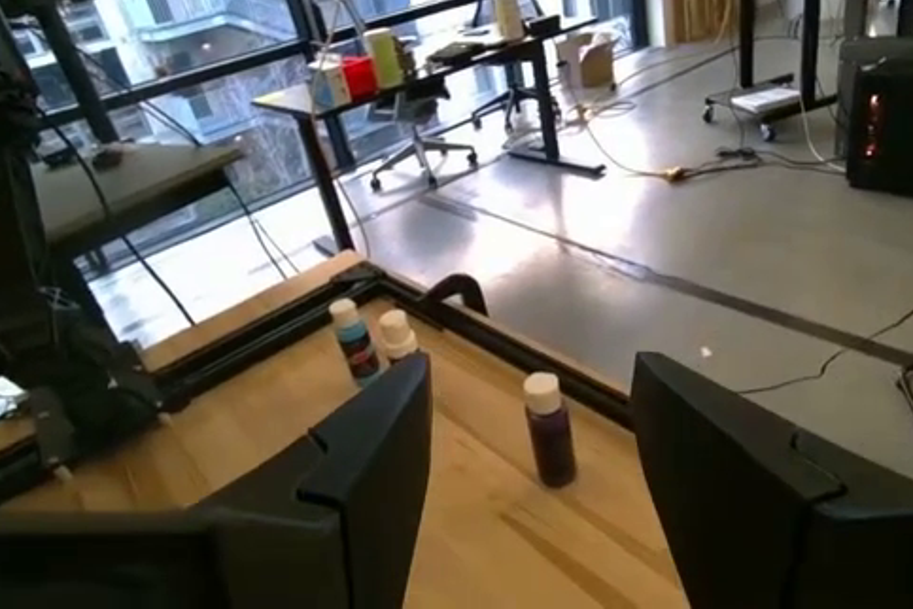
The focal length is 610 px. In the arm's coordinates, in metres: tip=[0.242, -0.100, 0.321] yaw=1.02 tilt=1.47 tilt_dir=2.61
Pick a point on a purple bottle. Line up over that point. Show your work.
Purple bottle: pixel (549, 417)
Going straight down, the gripper lands: below the picture
Offset right in the picture ≈ -0.018 m
Offset up in the picture ≈ 0.283 m
Picture right, in the arm's axes = (cos(yaw), sin(yaw)) = (cos(1.02), sin(1.02)) = (0.523, 0.852)
Picture up, in the arm's axes = (-sin(yaw), cos(yaw)) = (-0.852, 0.523)
Move = offset right × picture right + offset up × picture up = -0.018 × (0.523, 0.852) + 0.283 × (-0.852, 0.523) = (-0.251, 0.133) m
Target = tip + move = (0.242, -0.100) + (-0.251, 0.133) = (-0.009, 0.033) m
Length of the move = √((-0.251)² + 0.133²) = 0.284 m
Lined up already (within 0.02 m)? 0.284 ≥ 0.02, so no
